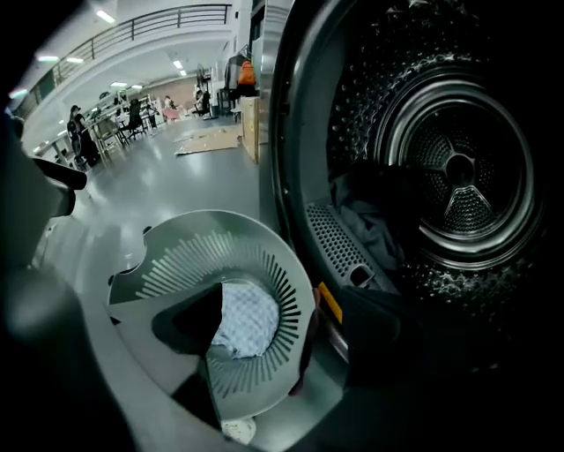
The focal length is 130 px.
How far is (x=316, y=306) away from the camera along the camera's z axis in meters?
0.16

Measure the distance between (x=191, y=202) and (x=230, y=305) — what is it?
0.60m

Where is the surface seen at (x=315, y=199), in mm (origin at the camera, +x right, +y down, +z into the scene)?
(52, -37, 200)

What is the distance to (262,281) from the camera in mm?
427

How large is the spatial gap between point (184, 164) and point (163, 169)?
0.694 ft

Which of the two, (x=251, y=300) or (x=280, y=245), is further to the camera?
(x=251, y=300)

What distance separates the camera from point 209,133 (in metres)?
1.54

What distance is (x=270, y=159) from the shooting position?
19.8 cm

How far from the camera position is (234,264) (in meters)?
0.41

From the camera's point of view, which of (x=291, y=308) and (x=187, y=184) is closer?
(x=291, y=308)

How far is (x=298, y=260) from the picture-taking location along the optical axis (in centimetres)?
19.6

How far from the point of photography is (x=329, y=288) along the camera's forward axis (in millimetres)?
178

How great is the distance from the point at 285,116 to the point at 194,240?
314 millimetres

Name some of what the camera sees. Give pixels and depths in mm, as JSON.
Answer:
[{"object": "basket", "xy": [195, 257], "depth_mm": 317}, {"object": "drum clothes", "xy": [379, 225], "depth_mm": 181}]

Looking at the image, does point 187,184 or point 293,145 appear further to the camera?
point 187,184

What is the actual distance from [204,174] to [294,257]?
37.48 inches

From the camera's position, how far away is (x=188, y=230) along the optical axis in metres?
0.26

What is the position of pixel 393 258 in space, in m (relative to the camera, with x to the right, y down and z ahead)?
(0.164, 0.051, 0.160)
